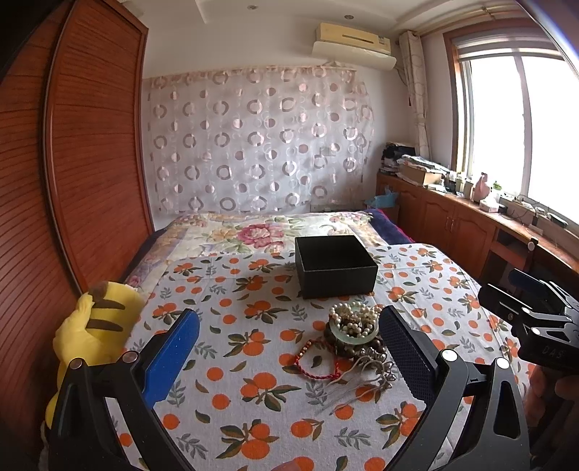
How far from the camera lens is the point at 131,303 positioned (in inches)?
17.95

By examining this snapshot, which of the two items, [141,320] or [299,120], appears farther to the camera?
[299,120]

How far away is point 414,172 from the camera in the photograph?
165.7 cm

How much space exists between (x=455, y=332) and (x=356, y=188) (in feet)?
7.14

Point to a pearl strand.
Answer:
(353,319)

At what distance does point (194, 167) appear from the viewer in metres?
1.95

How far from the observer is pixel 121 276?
0.84m

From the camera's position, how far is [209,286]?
396mm

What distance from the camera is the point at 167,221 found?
211.6 centimetres

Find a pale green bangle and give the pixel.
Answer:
(356, 339)

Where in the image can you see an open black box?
(335,265)

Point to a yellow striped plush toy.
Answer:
[94,326]

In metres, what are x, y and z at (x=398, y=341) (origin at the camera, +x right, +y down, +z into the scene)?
(0.049, 0.042, 0.084)

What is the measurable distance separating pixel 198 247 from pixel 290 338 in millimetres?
924

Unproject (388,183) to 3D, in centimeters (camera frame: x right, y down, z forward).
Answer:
(101.7, -64.6, 206.7)

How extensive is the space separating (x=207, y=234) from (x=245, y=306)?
3.259ft

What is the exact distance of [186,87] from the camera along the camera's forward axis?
1575 millimetres

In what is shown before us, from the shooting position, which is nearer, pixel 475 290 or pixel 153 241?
pixel 475 290

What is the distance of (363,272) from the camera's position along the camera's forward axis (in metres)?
0.35

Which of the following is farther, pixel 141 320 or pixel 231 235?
pixel 231 235

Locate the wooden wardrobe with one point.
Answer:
[94,145]

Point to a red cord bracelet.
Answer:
[313, 362]

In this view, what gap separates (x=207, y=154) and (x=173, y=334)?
218.3 centimetres
